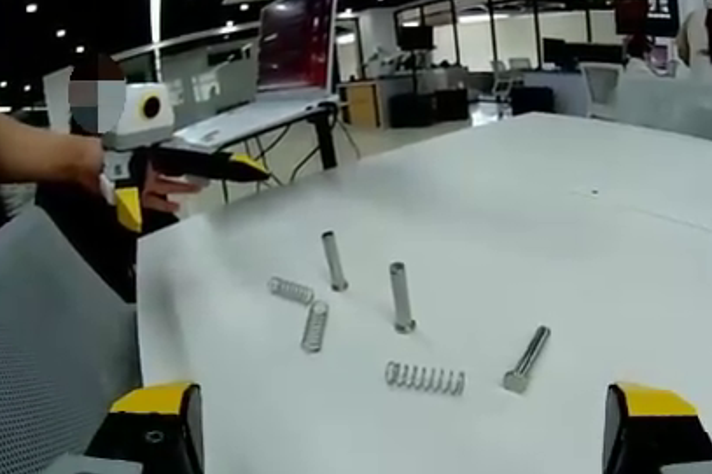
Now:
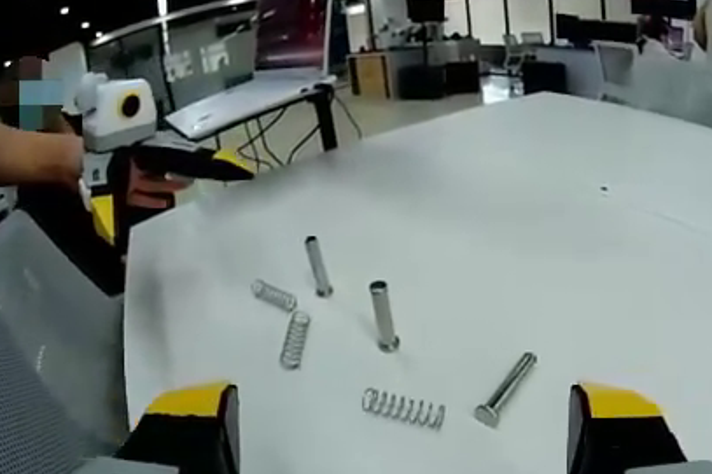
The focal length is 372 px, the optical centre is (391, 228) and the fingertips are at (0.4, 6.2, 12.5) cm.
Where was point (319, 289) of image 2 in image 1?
[334, 284]
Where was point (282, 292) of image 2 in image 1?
[300, 287]
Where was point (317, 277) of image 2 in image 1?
[333, 272]
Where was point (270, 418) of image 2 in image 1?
[291, 397]
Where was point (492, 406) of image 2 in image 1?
[520, 372]
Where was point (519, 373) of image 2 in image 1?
[537, 345]
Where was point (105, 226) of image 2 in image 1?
[132, 215]
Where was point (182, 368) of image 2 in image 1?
[201, 356]
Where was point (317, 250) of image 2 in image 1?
[334, 246]
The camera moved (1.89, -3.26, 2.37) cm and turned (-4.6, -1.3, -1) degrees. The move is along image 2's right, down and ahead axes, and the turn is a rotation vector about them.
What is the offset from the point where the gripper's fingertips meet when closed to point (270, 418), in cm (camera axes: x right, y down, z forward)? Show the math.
Same point in image 1: (291, 397)
Lens distortion: too large to triangulate
Estimated depth ≈ 21.8 cm
Right of the camera ≈ -8.2 cm
Down from the camera ≈ 12.9 cm
From the fingertips = (right, down, depth) - fingertips = (-8.2, 12.9, 21.8) - (0.4, 6.2, 12.5) = (-8.6, 6.7, 9.3) cm
If I closed now, would that point be between the fingertips? no
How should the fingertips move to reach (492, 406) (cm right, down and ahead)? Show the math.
Same point in image 1: (520, 372)
Lens distortion: too large to triangulate
Estimated depth ≈ 20.5 cm
Right of the camera ≈ 6.2 cm
Down from the camera ≈ 11.0 cm
From the fingertips = (right, down, depth) - fingertips = (6.2, 11.0, 20.5) - (0.4, 6.2, 12.5) = (5.8, 4.8, 8.0) cm
If I closed now, would that point be between the fingertips? no
